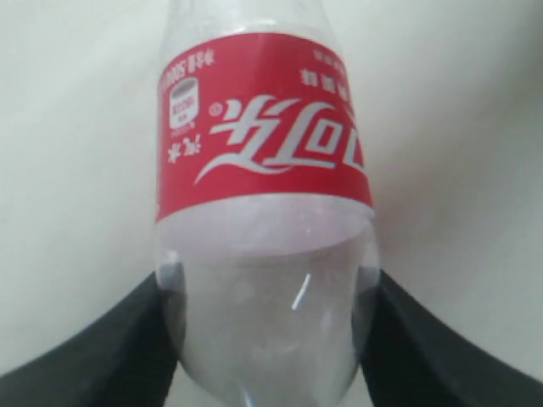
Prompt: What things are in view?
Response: A plastic bottle, dark gripper fingers, a pale surface

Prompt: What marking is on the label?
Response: The red label has white Chinese lettering, seen upside down.

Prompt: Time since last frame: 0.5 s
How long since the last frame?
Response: It has been 0.5 s since the last frame.

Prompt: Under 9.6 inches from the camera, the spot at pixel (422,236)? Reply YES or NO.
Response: YES

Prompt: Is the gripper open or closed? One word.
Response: Open

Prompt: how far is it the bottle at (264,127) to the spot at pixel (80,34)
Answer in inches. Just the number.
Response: 8.4

